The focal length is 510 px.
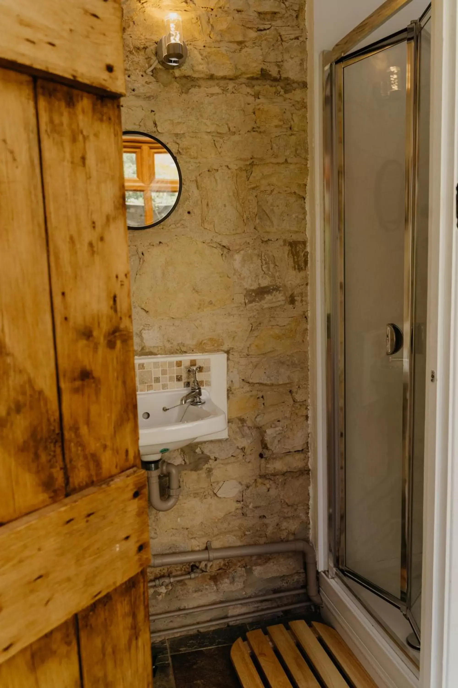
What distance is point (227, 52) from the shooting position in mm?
1888

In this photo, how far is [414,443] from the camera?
1.67m

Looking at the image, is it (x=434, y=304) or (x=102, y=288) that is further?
(x=434, y=304)

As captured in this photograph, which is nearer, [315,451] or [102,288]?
[102,288]

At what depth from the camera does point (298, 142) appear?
1.99m

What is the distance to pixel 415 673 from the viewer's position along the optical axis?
150 cm

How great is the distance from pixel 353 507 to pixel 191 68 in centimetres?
175

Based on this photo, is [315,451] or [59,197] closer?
[59,197]

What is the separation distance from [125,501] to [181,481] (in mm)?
1150

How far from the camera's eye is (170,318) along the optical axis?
6.33 feet

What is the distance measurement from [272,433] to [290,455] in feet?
0.41

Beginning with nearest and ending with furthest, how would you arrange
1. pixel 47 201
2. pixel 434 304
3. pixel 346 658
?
pixel 47 201 → pixel 434 304 → pixel 346 658

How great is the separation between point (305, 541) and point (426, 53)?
1.81 metres

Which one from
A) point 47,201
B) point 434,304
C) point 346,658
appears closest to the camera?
point 47,201

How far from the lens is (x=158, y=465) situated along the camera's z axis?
1.82 metres

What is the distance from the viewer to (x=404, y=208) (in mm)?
1622

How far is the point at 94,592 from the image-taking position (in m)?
0.84

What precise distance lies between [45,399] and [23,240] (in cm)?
24

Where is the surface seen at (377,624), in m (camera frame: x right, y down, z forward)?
(0.50, 0.95, 1.74)

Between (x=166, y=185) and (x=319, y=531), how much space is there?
1.48 m

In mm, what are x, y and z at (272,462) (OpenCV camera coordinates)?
(181, 490, 2113)

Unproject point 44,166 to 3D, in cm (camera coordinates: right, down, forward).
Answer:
(-28, -26, 76)

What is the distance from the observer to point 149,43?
1802mm
